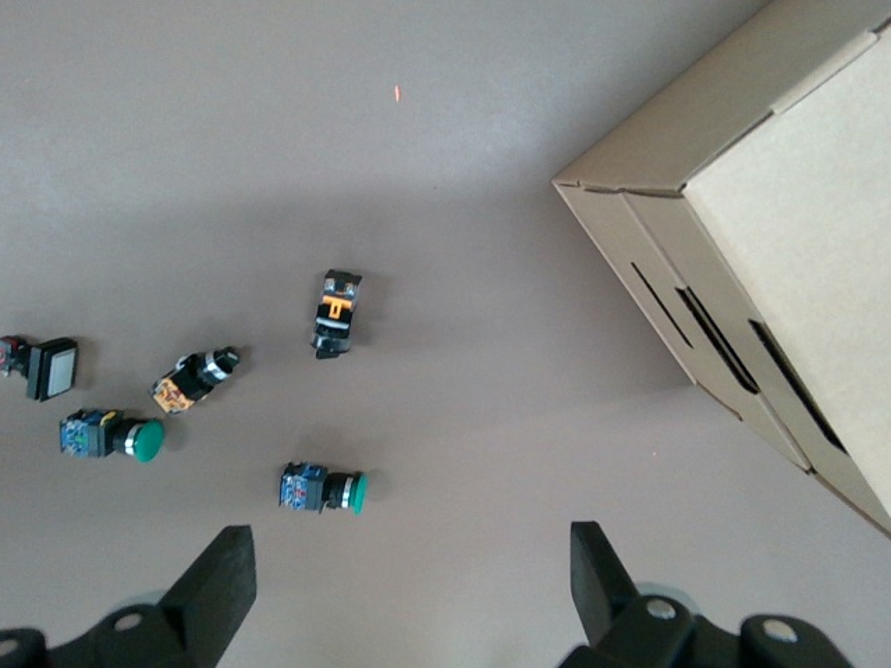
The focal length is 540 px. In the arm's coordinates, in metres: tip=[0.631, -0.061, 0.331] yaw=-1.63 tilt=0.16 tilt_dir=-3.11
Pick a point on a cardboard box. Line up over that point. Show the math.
Cardboard box: at (781, 252)
Where the gripper would land: (427, 300)
Error right in the image ≈ 0.154 m
Error up in the image ≈ 0.073 m
Image right, in the arm's axes = (cos(yaw), sin(yaw)) = (cos(-1.63), sin(-1.63)) = (-0.059, -0.998)
Image up, in the arm's axes = (-sin(yaw), cos(yaw)) = (0.998, -0.059)
Move = error right × image right + error up × image up = 0.154 × (-0.059, -0.998) + 0.073 × (0.998, -0.059) = (0.064, -0.158) m
New position = tip + move = (0.631, -0.061) + (0.064, -0.158) = (0.695, -0.219) m
Length of the move = √(0.064² + (-0.158)²) = 0.170 m
Lined up before moving (within 0.02 m)? 0.170 ≥ 0.02, so no
